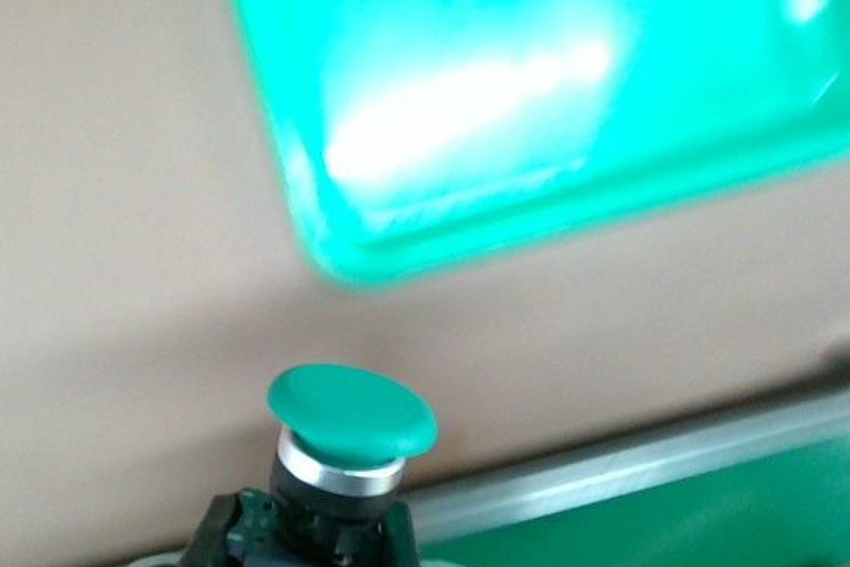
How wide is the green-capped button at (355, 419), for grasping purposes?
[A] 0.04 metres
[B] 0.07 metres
A
